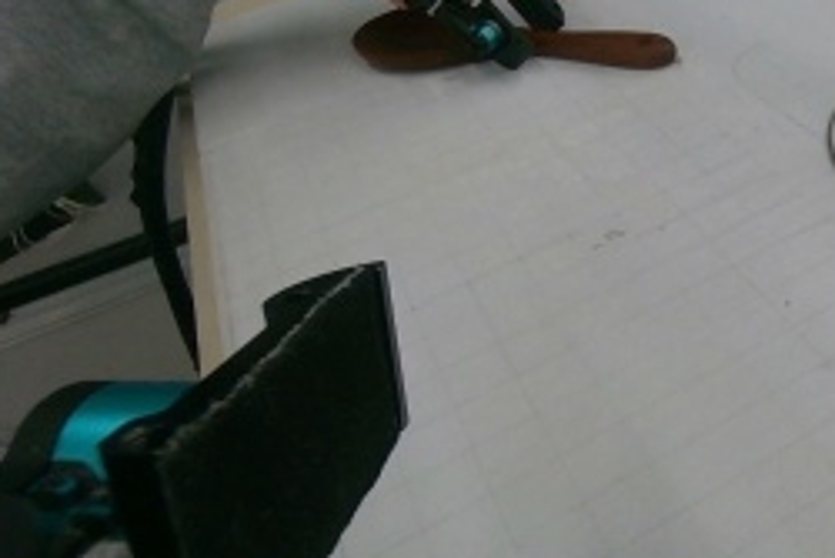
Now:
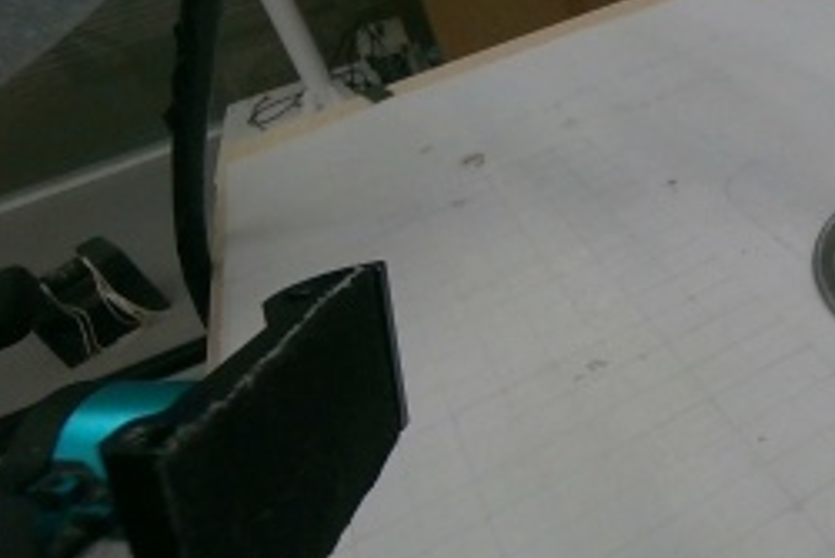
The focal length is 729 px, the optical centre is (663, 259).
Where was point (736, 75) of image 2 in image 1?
out of view
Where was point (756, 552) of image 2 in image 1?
[789, 405]
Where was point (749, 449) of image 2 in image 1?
[776, 312]
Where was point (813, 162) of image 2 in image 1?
[821, 45]
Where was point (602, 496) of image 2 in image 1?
[632, 355]
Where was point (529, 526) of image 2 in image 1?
[560, 382]
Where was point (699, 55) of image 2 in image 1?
out of view
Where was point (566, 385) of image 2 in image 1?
[584, 254]
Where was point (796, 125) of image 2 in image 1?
[802, 9]
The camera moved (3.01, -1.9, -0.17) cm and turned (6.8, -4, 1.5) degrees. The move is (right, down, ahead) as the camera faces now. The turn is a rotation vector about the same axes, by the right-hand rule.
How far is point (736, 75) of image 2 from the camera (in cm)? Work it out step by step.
In image 1: out of view, so can't triangulate
Depth by eye ≈ 53.3 cm
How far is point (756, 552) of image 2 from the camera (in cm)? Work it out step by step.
In image 1: (789, 405)
Lens distortion: small
Without the rotation = (789, 405) rotated by (-6.8, 4, -1.5) degrees = (852, 496)
Parallax in x = 852 − 756 = 96 px
Pixels from centre = 852 − 663 = 189 px
Depth = (focal length × move right − pixels from centre × move ahead) ÷ parallax = (729 × 3.01 − 189 × (-0.17)) ÷ 96 = (2194.29 − (-32.13)) ÷ 96 = 2226.42 ÷ 96 = 23.2 cm
